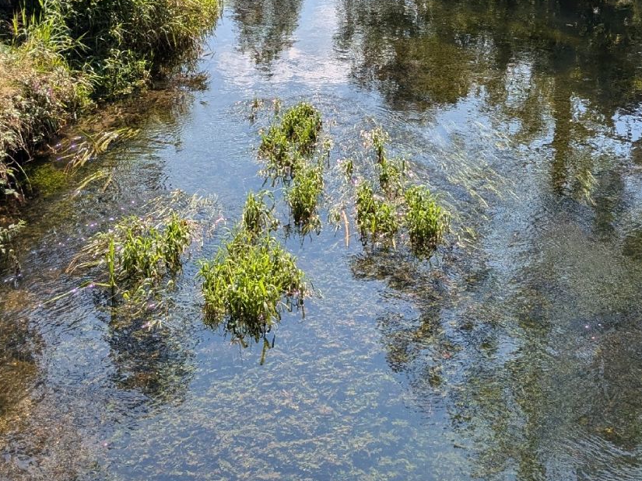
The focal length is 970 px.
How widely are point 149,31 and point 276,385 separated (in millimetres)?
6673

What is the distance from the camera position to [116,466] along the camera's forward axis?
643cm

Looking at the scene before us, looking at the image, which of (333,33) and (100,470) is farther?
(333,33)

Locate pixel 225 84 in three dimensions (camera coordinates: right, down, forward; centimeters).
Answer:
(-123, -201, 1249)

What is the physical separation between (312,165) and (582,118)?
145 inches

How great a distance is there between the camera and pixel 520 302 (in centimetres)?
802

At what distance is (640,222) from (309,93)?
466 cm

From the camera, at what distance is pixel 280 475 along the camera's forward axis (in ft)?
20.9

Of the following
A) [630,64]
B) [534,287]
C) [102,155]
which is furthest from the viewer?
[630,64]

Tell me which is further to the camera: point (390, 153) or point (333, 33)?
point (333, 33)

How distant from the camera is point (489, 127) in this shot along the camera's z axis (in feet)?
37.2

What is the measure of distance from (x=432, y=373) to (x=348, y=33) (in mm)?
8244

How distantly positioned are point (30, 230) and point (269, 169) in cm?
246

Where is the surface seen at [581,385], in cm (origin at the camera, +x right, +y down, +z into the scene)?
(190, 106, 708)

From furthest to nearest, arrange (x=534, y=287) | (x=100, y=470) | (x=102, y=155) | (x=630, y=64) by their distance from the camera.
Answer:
(x=630, y=64)
(x=102, y=155)
(x=534, y=287)
(x=100, y=470)

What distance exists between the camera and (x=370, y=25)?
14813 millimetres

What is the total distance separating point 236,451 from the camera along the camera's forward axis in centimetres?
656

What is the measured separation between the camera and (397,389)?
23.4ft

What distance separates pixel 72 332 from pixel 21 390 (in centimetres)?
75

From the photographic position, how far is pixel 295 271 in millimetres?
8347

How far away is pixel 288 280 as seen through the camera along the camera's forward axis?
8.22m

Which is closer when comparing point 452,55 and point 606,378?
point 606,378

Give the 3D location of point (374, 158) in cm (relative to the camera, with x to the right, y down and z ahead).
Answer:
(58, -89, 1041)
